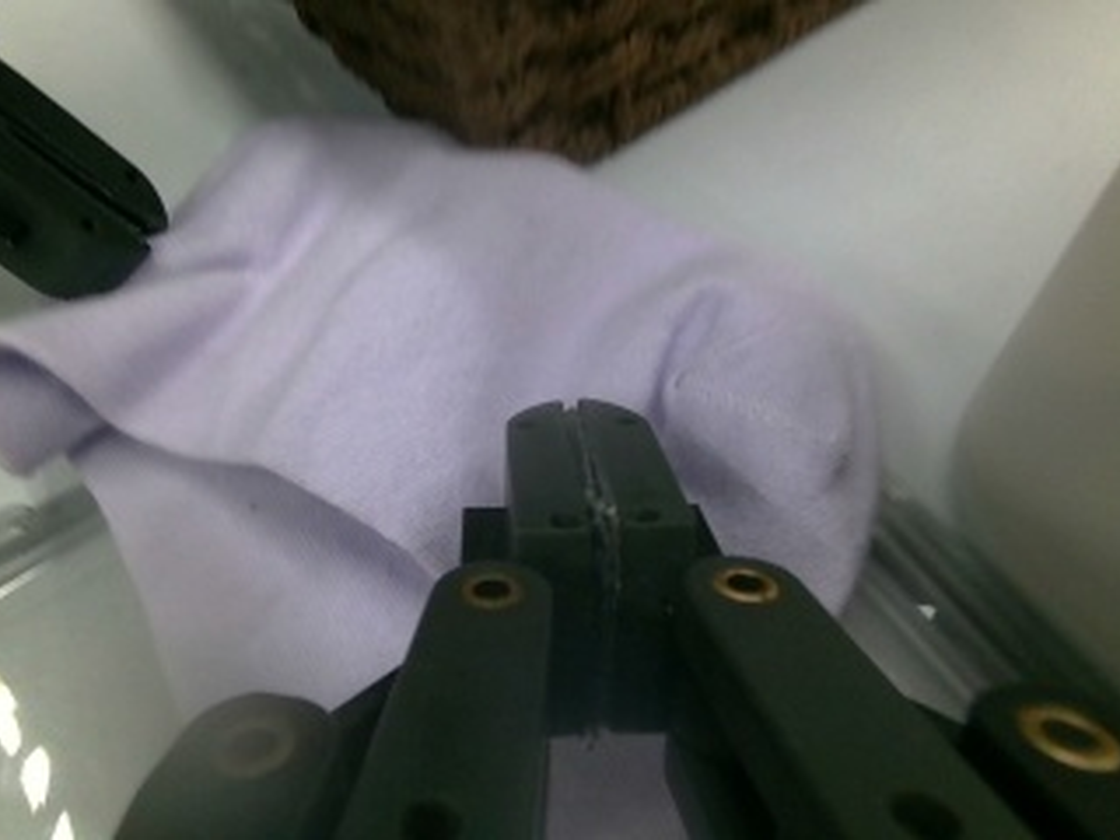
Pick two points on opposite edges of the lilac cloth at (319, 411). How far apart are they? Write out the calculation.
Actual size ≈ 12.9 cm
Edge pixels: (15, 472), (825, 310)
Size in the image = √((825 - 15)² + (472 - 310)²) = 826 px
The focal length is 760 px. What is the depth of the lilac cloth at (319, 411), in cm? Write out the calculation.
Depth = focal length · actual size / size in the image = 760 · 12.9 / 826 = 11.9 cm
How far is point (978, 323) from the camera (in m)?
0.135
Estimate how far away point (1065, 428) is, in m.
0.085
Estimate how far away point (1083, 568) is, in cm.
9.3
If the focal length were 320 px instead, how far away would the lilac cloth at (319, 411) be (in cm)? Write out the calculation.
Depth = focal length · actual size / size in the image = 320 · 12.9 / 826 = 5.0 cm
